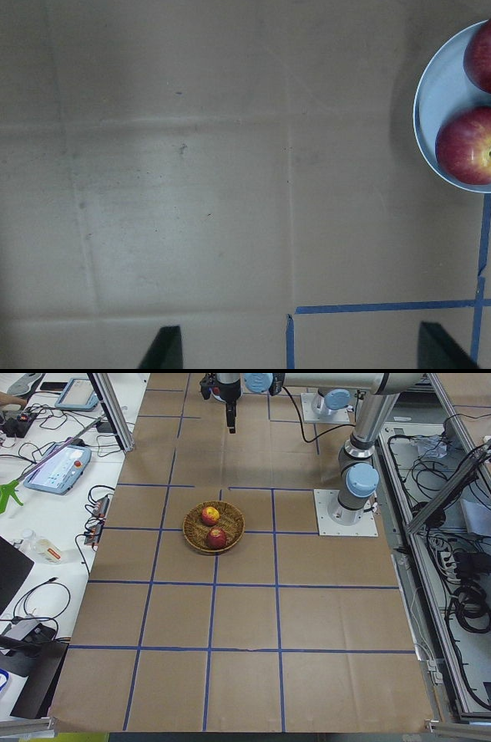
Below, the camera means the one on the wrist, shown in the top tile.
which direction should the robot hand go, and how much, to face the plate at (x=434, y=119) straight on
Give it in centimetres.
16.8 centimetres right, 11.2 centimetres up
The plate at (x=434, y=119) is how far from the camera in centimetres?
42.7 centimetres
